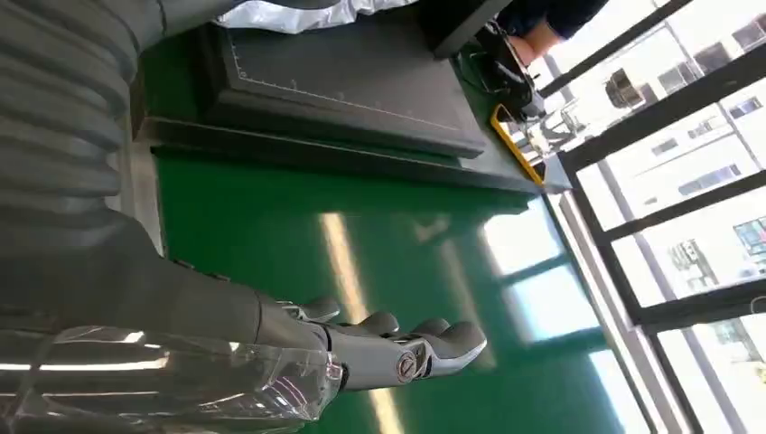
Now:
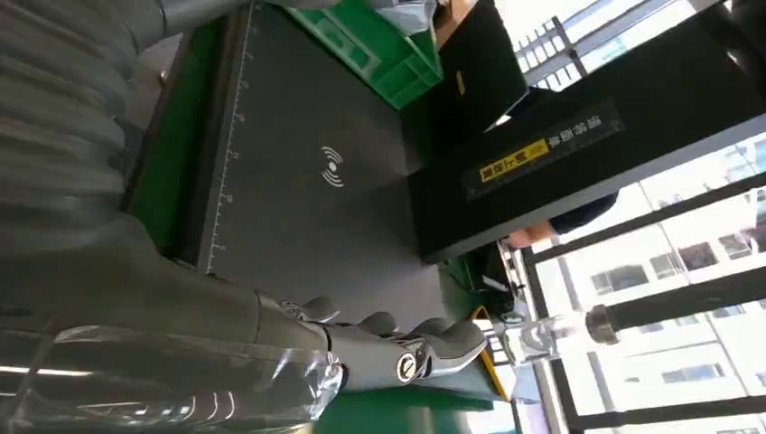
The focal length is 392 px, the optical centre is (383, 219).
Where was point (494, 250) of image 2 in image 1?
[503, 46]
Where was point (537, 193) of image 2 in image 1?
out of view
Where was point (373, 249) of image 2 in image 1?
[383, 39]
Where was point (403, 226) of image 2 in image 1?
[407, 22]
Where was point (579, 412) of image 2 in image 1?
[603, 228]
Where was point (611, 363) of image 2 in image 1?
[628, 179]
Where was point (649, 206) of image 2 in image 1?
[653, 5]
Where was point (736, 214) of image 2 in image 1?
out of view
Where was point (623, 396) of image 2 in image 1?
[642, 206]
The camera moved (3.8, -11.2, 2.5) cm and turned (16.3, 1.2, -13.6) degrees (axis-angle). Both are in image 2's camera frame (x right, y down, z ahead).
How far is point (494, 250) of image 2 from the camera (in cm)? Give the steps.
In image 1: (503, 46)
Lens distortion: small
Corrected for the turn = (503, 46) rotated by (-16.3, -1.2, 13.6) degrees = (508, 196)
Shift in y = 196 - 250 = -54 px
Pixels from centre = 196 - 219 = -23 px
Depth = (focal length * move down - pixels from centre * move ahead) / shift = (392 * (-11.2) - (-23) * 2.5) / (-54) = (-4390.4 - (-57.5)) / (-54) = -4332.9 / (-54) = 80.2 cm
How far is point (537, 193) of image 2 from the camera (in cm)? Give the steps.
In image 1: out of view, so can't triangulate
Depth ~ 49.2 cm
